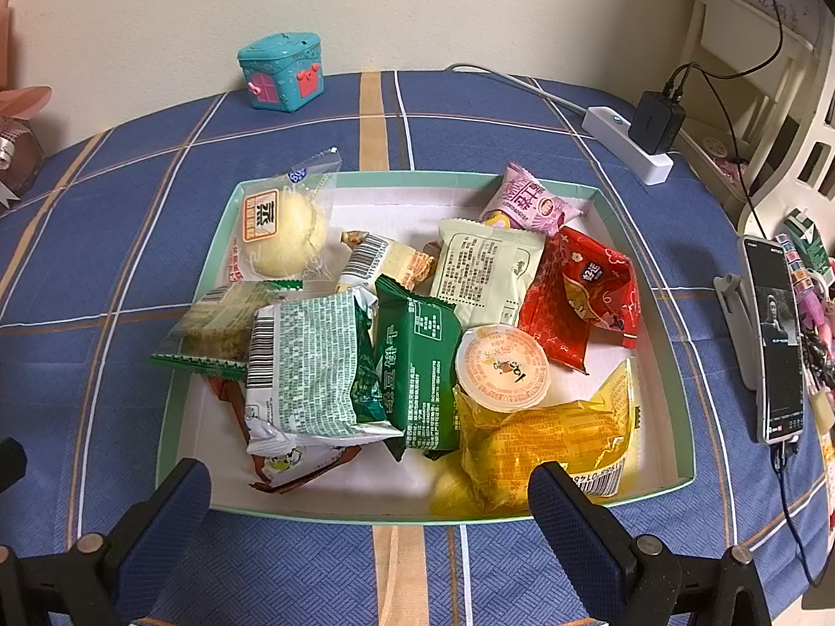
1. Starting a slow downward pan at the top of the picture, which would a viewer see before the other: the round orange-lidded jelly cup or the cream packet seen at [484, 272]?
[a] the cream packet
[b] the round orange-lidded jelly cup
[a] the cream packet
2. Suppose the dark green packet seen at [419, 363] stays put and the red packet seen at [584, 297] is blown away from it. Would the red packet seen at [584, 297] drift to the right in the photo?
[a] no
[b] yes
[b] yes
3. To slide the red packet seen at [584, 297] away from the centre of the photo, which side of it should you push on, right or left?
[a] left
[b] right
[a] left
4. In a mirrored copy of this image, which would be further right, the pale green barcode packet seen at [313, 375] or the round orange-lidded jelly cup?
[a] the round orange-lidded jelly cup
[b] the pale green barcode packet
[b] the pale green barcode packet
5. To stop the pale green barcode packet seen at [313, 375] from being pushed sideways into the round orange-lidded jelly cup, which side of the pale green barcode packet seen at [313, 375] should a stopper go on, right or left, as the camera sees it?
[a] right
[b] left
[a] right
